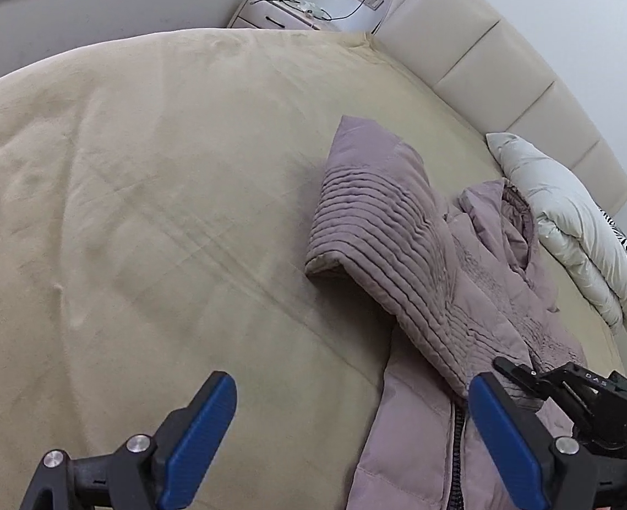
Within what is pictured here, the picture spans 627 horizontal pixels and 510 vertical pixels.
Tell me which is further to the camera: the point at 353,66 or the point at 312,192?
the point at 353,66

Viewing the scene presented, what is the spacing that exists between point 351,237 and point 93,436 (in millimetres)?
178

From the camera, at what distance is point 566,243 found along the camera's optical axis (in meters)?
0.865

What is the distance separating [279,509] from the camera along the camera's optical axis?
0.404 feet

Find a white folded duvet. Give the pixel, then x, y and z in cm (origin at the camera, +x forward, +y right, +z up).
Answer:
(571, 230), at (83.5, 80.2, 9.4)

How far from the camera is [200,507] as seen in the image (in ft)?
0.353

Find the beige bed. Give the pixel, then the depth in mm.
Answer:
(130, 208), 180 mm

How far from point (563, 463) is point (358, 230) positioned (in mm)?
176

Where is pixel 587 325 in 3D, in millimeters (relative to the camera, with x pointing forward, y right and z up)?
(738, 801, -193)

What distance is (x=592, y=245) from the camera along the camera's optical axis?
833 millimetres

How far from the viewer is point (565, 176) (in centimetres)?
92.9

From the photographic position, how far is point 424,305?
21.5 cm

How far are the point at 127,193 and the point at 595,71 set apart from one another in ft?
6.917

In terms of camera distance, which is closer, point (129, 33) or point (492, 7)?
point (129, 33)

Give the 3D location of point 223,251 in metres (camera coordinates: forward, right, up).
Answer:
(0.200, -0.055, 0.002)

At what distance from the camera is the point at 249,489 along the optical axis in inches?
4.86

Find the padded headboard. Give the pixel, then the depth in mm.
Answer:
[488,59], 1275 mm

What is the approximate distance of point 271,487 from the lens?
12.9 cm

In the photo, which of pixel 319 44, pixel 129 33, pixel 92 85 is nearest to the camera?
pixel 92 85

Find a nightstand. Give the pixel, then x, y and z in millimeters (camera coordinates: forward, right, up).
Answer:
(283,10), at (1250, -170, 1122)

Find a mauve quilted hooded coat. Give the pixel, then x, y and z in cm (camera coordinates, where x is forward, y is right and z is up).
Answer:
(404, 474), at (15.6, 4.9, -12.3)

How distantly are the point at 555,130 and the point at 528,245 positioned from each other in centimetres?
131.3
